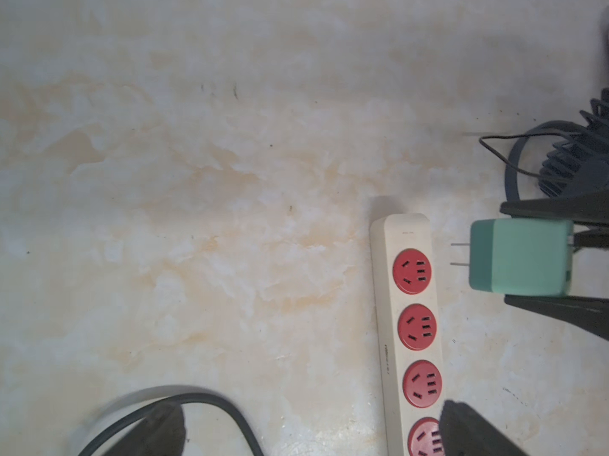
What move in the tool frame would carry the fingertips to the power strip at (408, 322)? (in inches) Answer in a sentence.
The TCP reaches the power strip at (408, 322) after a tool-frame translation of 3.6 inches to the right, 2.9 inches down and 5.0 inches forward.
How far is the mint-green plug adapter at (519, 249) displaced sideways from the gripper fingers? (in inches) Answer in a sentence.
The sideways correction needed to align the end effector with the mint-green plug adapter at (519, 249) is 4.2 inches to the right.
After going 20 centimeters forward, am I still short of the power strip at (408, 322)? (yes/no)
No
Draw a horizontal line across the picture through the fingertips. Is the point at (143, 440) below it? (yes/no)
Yes.
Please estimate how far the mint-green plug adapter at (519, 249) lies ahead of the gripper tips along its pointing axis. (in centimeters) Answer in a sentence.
Looking down the gripper's axis, the fingertips are behind the mint-green plug adapter at (519, 249) by 6.3 centimeters.
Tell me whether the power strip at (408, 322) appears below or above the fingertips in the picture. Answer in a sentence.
The power strip at (408, 322) appears above the fingertips in the picture.
